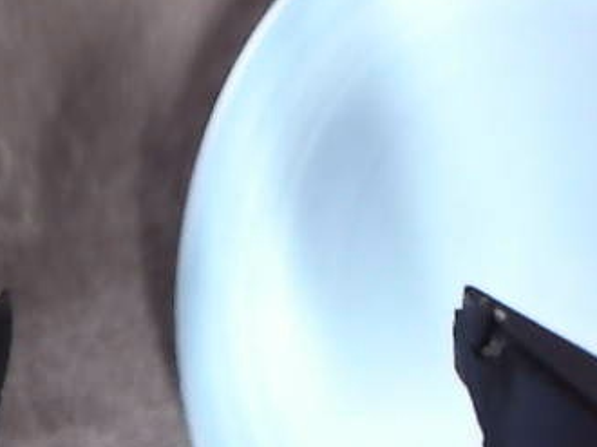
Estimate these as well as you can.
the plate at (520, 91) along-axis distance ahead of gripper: 3 in
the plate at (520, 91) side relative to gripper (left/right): right
